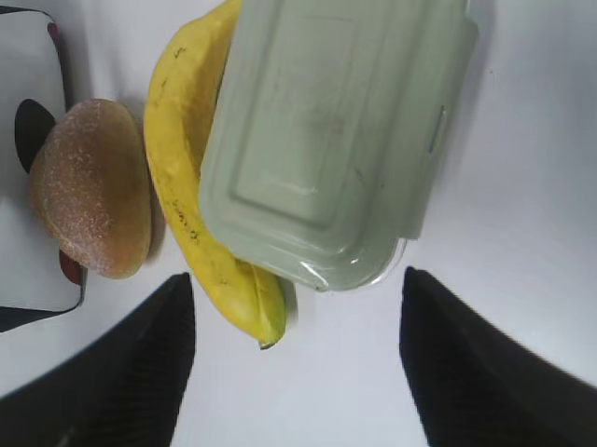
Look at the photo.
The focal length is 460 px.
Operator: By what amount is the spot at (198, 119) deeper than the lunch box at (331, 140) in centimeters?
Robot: 8.1 centimetres.
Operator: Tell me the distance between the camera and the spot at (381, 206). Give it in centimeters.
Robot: 16.8 centimetres.
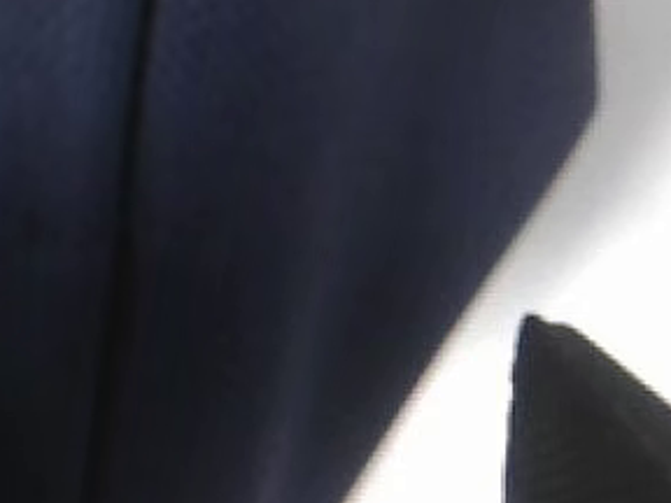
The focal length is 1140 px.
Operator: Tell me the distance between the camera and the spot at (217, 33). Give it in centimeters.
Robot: 10.2 centimetres.
